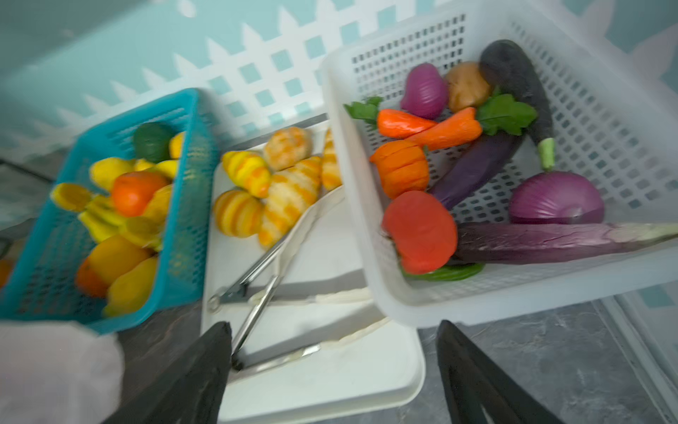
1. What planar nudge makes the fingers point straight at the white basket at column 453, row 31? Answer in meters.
0.178 metres right, 0.140 metres up
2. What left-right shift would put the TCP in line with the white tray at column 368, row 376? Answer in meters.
0.040 metres right
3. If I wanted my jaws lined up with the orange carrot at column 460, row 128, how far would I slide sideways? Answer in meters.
0.160 metres right
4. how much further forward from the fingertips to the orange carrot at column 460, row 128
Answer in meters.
about 0.236 metres
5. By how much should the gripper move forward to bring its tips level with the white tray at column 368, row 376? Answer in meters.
about 0.088 metres
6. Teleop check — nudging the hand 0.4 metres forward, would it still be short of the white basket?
no
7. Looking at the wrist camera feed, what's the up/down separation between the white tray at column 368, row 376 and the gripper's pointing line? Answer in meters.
0.185 metres down
